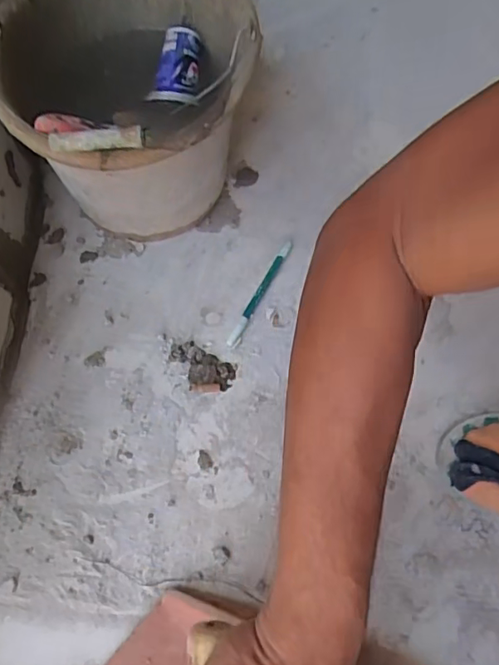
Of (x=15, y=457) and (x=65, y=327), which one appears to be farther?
(x=65, y=327)

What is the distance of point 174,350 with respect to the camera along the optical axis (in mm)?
604

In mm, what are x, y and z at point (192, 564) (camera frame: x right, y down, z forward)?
(-55, 223, 508)

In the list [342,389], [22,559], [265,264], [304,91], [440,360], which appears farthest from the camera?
[304,91]

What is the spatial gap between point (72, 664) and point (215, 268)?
0.43 metres

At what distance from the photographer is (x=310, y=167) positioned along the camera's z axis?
723 millimetres

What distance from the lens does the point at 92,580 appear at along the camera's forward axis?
49.8 centimetres

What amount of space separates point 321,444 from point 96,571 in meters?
0.32

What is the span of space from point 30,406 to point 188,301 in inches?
8.24

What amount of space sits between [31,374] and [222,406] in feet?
0.71

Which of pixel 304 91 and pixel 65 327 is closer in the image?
pixel 65 327

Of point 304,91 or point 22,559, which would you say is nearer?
point 22,559

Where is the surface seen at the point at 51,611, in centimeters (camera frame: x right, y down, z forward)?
(-18.6, 26.1, 48.5)

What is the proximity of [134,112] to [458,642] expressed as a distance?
0.61 metres

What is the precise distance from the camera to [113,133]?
1.392ft

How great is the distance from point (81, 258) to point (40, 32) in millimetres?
234

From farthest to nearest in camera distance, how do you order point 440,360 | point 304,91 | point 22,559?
1. point 304,91
2. point 440,360
3. point 22,559

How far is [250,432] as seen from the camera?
1.862ft

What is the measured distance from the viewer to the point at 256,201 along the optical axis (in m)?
0.69

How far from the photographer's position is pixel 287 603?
12.14 inches

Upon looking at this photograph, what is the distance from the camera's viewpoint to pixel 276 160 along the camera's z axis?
724 millimetres

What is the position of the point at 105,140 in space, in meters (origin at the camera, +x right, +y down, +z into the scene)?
(-0.111, -0.147, 0.430)

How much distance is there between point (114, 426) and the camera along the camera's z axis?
0.57 m
